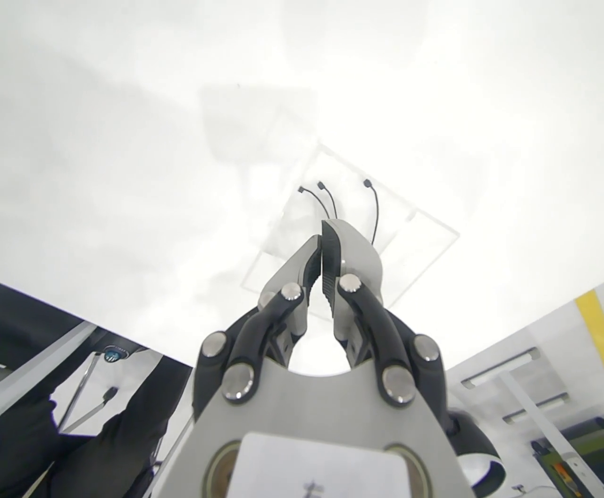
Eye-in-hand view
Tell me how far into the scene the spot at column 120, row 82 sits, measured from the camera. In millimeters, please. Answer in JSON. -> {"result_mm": 115}
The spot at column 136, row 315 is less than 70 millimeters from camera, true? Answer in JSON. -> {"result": false}
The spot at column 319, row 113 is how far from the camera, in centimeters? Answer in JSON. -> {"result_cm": 12.7}
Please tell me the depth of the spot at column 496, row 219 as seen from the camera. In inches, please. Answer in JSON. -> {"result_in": 6.4}
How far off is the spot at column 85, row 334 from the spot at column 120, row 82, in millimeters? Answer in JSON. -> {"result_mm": 705}
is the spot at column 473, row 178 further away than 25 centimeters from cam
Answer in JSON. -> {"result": false}
